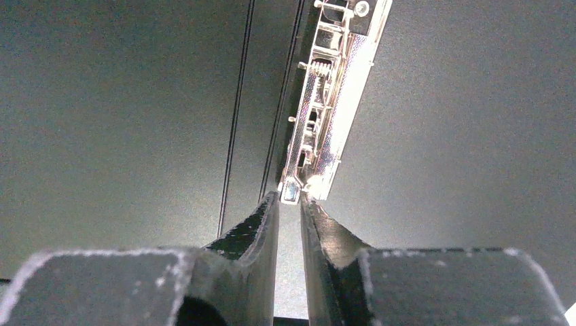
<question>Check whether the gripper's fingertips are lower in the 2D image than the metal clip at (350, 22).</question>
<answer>Yes.</answer>
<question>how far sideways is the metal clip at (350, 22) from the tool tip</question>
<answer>It's 2.6 centimetres to the right.</answer>
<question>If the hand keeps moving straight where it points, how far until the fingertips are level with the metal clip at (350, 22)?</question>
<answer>Roughly 4.2 centimetres.</answer>
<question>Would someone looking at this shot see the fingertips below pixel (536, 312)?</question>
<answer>No.</answer>
